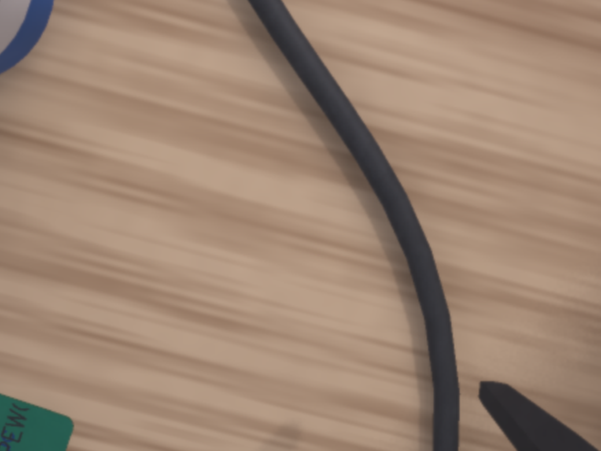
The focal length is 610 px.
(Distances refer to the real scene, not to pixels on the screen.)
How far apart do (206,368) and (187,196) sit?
4.8 centimetres

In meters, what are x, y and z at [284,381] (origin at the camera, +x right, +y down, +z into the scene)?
(-0.005, 0.043, 0.169)

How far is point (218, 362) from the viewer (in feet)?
0.545

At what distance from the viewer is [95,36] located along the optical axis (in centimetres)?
14.6

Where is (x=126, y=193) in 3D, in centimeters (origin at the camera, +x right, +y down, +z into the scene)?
(-4.5, -0.8, 15.5)

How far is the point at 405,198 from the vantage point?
15.4 centimetres

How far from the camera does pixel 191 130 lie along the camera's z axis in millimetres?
153

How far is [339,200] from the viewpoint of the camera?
0.159 metres

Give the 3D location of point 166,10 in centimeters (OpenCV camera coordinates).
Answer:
(-3.3, -5.3, 14.6)

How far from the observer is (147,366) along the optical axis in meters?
0.165

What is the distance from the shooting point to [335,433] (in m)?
0.173

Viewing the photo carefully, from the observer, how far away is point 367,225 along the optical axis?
0.529 feet

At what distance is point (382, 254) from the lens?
0.535 feet
